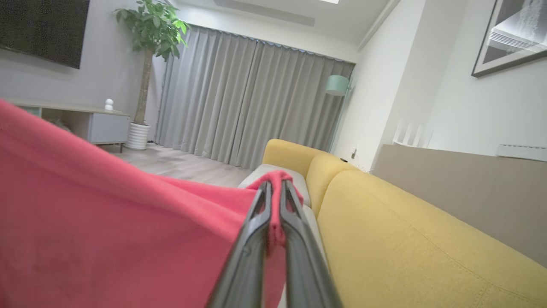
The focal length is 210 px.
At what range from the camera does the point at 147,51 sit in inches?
106.93

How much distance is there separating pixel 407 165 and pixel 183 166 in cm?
254.3

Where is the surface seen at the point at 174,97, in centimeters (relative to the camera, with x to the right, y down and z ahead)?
(-165.0, -122.4, 349.9)

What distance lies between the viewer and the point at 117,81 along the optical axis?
2621 mm

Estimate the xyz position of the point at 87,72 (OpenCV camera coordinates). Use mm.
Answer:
(-2035, -1076, 2217)

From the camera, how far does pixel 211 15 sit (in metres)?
3.226

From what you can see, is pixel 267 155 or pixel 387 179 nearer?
pixel 387 179

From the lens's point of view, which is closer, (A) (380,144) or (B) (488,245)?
(B) (488,245)

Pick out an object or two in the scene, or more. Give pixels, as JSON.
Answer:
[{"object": "red cloth", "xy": [107, 226]}]

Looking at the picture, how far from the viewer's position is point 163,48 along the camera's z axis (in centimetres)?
262.6

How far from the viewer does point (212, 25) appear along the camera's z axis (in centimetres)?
324.8

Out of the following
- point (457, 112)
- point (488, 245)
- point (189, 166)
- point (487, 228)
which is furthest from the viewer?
point (189, 166)

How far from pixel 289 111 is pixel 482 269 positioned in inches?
128.75

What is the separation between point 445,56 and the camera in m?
1.382

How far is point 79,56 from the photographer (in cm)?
201.2

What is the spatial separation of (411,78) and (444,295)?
1.522 meters

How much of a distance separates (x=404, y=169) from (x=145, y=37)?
314.2 cm

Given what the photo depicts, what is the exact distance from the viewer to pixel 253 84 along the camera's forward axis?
132.77 inches
